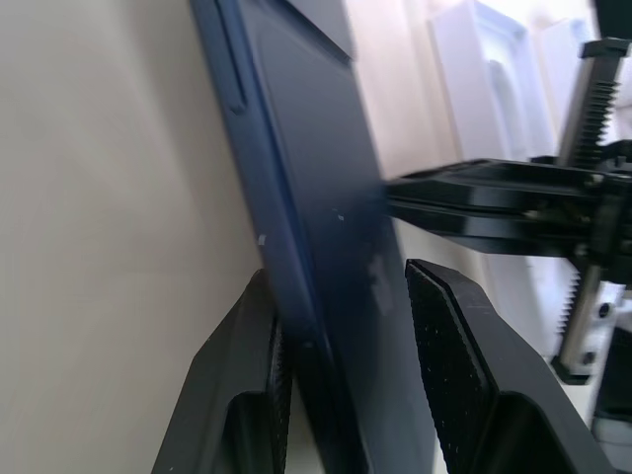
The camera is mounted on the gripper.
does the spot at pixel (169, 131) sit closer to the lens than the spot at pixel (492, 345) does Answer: No
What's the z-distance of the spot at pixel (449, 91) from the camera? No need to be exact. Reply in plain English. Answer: The spot at pixel (449, 91) lies at roughly 210 millimetres from the camera.
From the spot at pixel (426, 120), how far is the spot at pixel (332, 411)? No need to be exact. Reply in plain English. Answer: The Euclidean distance from the spot at pixel (426, 120) to the spot at pixel (332, 411) measures 158 millimetres.
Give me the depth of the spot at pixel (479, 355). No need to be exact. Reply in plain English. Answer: The camera is separated from the spot at pixel (479, 355) by 61 millimetres.
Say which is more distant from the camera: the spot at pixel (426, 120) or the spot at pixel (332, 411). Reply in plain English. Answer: Checking the spot at pixel (426, 120) against the spot at pixel (332, 411), the farther from the camera turns out to be the spot at pixel (426, 120).
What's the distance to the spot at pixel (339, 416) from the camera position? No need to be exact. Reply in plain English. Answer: From the look of it, the spot at pixel (339, 416) is 68 millimetres from the camera.
